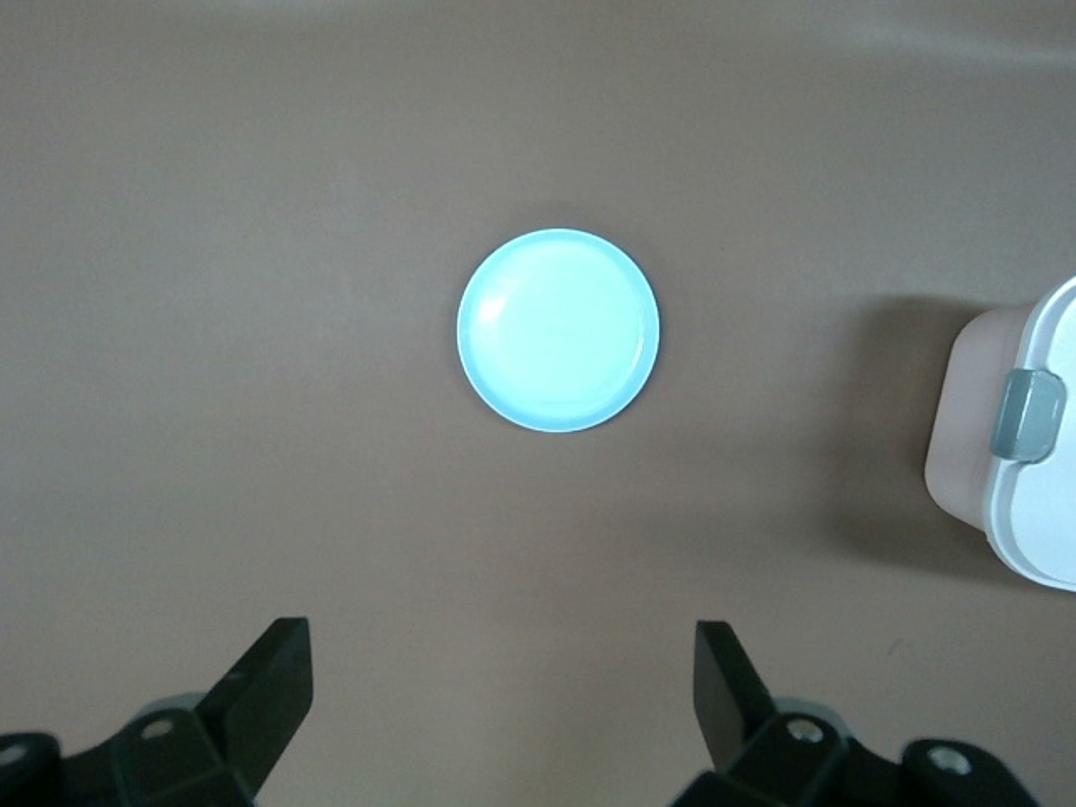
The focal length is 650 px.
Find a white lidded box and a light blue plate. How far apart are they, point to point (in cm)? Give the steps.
White lidded box: at (1026, 456), depth ≈ 45.8 cm
Light blue plate: at (559, 330), depth ≈ 60.9 cm
Offset in the image plane ≈ 34.5 cm
Depth offset = 60.9 - 45.8 = 15.1 cm
Total distance = √(offset in the image plane² + depth offset²) = √(34.5² + 15.1²) = 37.7 cm
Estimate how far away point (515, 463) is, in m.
0.630
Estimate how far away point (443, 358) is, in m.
0.623
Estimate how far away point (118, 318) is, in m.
0.629
